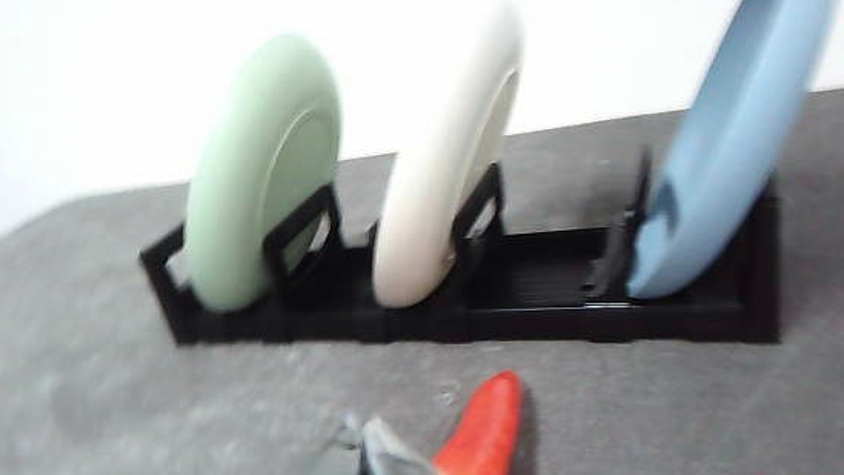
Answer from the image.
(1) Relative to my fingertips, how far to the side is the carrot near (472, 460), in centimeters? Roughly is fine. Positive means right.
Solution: 5
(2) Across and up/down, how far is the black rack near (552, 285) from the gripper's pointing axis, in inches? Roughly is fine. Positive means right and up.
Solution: (5, -3)
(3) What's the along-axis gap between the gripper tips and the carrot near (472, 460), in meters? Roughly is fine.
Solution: 0.13
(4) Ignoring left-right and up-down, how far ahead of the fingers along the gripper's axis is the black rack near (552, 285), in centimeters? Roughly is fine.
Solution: 31
